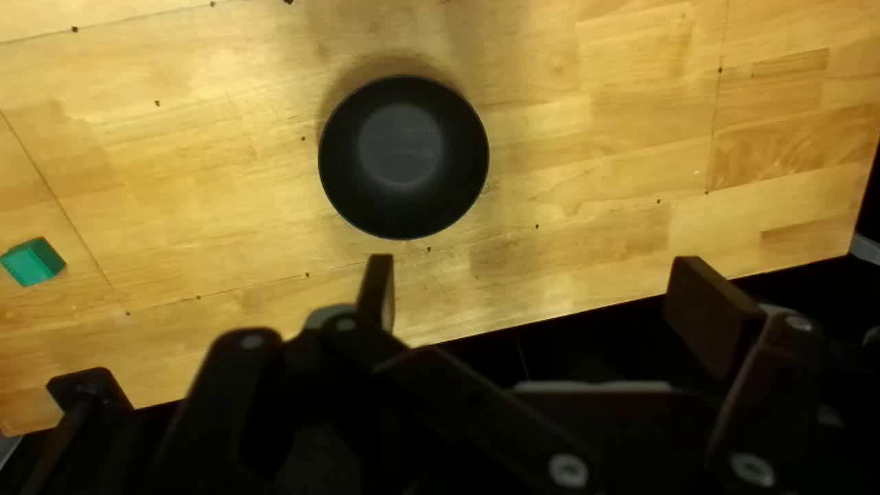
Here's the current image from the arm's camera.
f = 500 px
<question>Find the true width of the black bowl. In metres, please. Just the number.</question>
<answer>0.170</answer>
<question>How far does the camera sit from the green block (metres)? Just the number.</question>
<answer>0.530</answer>
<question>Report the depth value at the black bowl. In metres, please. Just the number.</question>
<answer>0.538</answer>
